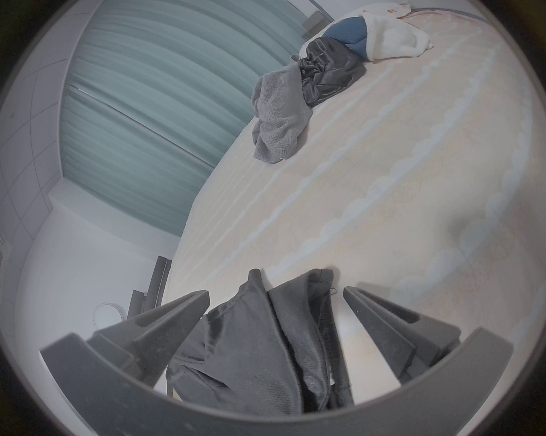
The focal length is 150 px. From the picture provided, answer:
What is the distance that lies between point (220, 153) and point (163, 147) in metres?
0.639

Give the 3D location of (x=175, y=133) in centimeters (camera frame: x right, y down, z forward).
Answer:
(-96.1, -83.4, 117.3)

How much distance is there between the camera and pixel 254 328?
143 millimetres

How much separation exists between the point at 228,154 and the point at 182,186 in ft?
3.473

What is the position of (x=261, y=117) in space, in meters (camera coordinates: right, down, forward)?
(-0.021, -0.194, 0.250)

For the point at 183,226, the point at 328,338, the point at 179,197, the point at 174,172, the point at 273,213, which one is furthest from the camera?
the point at 183,226

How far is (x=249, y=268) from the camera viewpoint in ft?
0.670

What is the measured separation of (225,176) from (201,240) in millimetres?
297

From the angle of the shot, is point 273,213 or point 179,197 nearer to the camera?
point 273,213

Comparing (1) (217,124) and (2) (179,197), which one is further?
(2) (179,197)

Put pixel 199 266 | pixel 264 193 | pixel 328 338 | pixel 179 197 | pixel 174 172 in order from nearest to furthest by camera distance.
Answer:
1. pixel 328 338
2. pixel 264 193
3. pixel 199 266
4. pixel 174 172
5. pixel 179 197

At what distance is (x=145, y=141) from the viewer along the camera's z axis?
1157 mm

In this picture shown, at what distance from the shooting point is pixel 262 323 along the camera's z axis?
138 mm

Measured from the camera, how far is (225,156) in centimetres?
102.8

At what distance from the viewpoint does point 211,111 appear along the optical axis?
109.2cm

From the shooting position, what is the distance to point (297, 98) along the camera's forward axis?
24.6 centimetres

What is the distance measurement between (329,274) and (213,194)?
2.203 feet

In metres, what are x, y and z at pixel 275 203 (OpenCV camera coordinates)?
(0.005, -0.022, 0.224)

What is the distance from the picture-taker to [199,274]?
36.0 centimetres

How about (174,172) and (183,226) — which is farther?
(183,226)

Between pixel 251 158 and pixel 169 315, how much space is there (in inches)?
17.13

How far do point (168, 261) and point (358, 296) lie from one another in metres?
2.639

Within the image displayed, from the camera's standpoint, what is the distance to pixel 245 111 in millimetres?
1128
